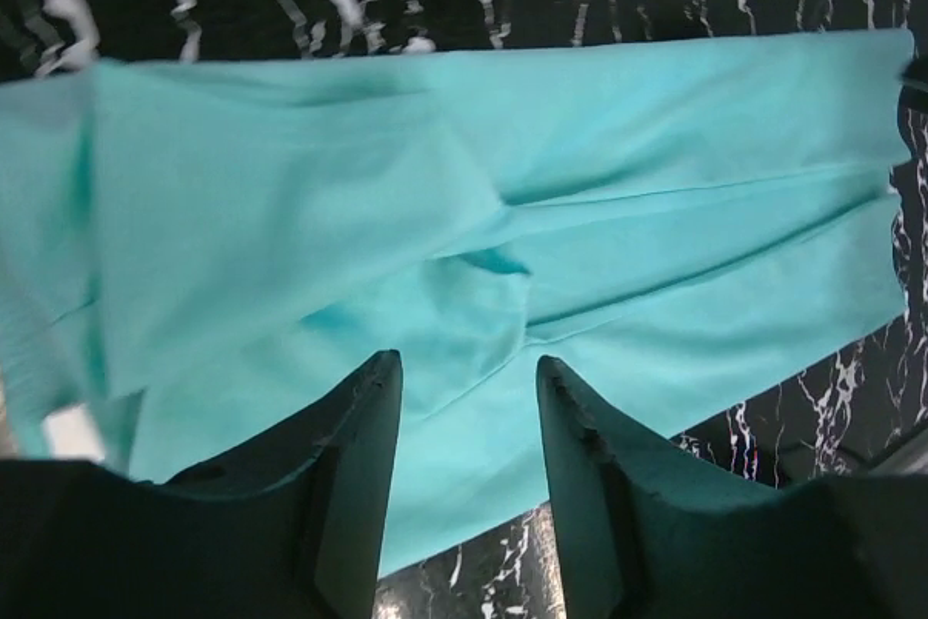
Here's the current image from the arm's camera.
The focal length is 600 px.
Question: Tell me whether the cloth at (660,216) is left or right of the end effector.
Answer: right

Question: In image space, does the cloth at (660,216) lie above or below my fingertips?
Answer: Above

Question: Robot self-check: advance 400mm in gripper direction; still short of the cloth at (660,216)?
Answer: No

